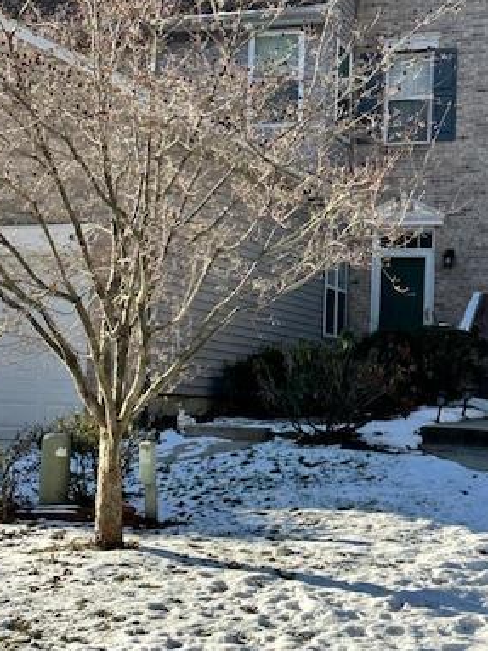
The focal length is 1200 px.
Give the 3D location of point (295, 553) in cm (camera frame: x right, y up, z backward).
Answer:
(32, -143, -758)

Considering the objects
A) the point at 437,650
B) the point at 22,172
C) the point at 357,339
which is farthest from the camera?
the point at 357,339

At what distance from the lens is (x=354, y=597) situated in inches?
257

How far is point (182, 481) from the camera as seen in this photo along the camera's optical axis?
10365 mm

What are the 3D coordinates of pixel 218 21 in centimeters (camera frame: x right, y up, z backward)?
(-18, 215, -840)

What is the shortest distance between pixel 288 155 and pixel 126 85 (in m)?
1.16

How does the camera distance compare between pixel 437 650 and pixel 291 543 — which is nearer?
pixel 437 650

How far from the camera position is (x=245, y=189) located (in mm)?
7928

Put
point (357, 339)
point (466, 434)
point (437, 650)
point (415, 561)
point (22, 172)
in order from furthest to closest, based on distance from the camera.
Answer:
point (357, 339) > point (466, 434) > point (22, 172) > point (415, 561) > point (437, 650)

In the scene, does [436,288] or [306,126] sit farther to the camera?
[436,288]

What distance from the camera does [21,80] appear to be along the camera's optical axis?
7.45 metres

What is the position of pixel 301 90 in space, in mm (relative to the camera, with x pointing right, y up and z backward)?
(427, 1733, -8791)

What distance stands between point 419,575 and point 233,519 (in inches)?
79.2

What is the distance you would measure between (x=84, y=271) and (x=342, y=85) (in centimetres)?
284

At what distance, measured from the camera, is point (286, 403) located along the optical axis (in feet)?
41.1

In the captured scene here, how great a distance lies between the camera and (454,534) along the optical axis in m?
8.16

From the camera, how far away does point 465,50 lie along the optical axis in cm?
1810

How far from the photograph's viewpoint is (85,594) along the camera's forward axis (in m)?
6.61

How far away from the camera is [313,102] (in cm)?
831

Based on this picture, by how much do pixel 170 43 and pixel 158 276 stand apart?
664 centimetres

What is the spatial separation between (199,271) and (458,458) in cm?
452

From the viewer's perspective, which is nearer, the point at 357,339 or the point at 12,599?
the point at 12,599

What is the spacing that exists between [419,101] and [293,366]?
7.07m
